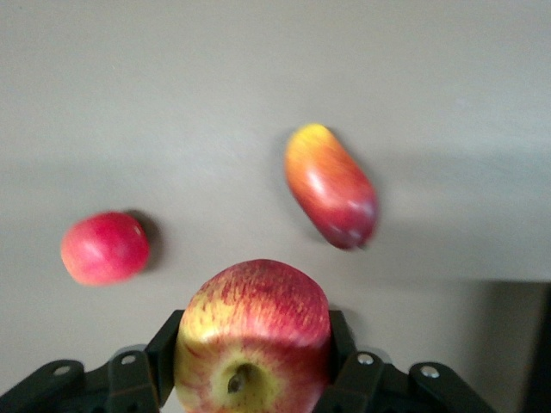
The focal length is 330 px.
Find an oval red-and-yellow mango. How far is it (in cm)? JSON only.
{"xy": [332, 185], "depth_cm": 28.5}
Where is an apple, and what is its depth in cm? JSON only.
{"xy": [254, 327], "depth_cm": 11.7}
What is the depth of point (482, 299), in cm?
33.6
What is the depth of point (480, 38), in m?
0.30
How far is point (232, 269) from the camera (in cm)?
13.7
